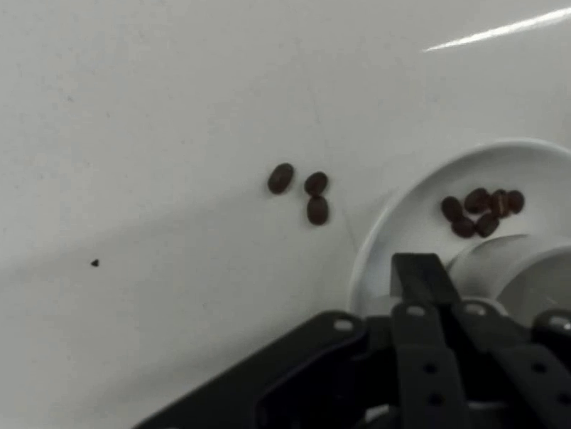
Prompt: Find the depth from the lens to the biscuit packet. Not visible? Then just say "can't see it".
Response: can't see it

